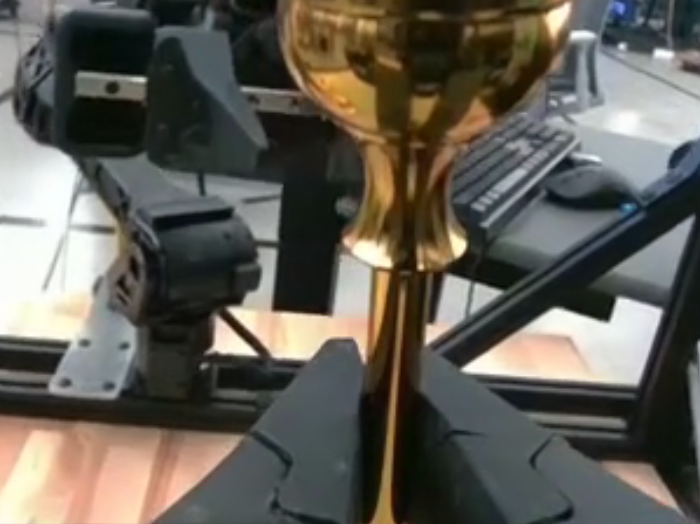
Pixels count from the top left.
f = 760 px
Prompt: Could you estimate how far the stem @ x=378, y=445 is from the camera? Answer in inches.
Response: 3.6 inches

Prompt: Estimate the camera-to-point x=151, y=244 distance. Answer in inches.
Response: 18.6 inches

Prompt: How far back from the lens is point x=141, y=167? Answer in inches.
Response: 21.0 inches

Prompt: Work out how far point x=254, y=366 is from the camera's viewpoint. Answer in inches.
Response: 23.0 inches

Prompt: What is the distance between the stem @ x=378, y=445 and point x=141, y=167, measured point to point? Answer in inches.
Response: 18.7 inches

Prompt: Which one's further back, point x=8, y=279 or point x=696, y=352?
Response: point x=8, y=279

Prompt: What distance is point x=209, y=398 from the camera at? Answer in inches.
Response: 21.4 inches

